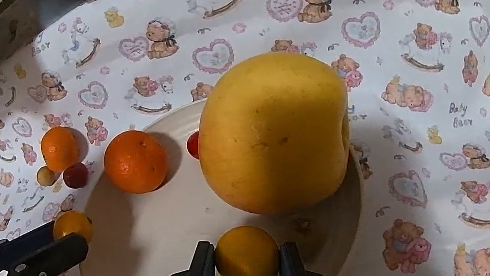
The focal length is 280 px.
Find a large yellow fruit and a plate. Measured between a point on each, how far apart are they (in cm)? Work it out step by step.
Large yellow fruit: at (274, 143), depth ≈ 11.7 cm
Plate: at (145, 236), depth ≈ 19.2 cm
Gap in the image plane ≈ 10.2 cm
Depth gap = 19.2 - 11.7 = 7.5 cm
Total distance = √(gap in the image plane² + depth gap²) = √(10.2² + 7.5²) = 12.7 cm
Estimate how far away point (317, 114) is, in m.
0.115
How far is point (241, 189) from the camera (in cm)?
13.3
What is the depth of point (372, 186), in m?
0.175
